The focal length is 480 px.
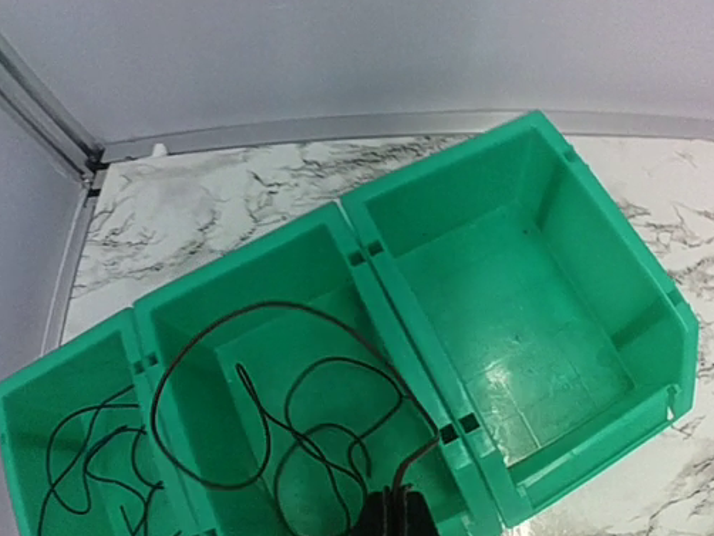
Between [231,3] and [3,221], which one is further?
[3,221]

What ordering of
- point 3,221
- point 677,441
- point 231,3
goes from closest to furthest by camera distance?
point 677,441 → point 231,3 → point 3,221

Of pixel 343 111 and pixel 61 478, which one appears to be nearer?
pixel 61 478

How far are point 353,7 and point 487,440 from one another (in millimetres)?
260

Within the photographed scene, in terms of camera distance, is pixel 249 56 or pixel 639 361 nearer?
pixel 639 361

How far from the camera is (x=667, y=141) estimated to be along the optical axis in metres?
0.305

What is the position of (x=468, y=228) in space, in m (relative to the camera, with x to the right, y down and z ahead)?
(0.071, -0.025, 0.301)

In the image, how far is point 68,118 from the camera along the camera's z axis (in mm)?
383

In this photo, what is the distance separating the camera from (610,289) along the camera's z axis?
232 mm

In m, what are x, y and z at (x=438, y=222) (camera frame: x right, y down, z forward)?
(0.049, -0.027, 0.284)

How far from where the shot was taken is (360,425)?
26.5 cm

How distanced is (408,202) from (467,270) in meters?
0.069

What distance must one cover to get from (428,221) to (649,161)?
181 mm

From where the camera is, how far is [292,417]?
0.273 m

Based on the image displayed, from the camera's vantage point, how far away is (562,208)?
0.812ft

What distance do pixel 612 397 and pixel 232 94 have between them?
13.66 inches

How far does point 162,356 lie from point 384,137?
221 mm

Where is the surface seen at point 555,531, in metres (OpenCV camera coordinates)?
(0.108, 0.147, 0.224)

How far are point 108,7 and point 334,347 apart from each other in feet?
0.923

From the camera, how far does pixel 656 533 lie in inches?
8.23

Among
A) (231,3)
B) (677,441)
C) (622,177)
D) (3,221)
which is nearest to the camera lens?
(677,441)

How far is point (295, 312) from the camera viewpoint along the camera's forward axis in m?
0.297

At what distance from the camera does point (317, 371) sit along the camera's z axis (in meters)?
0.281
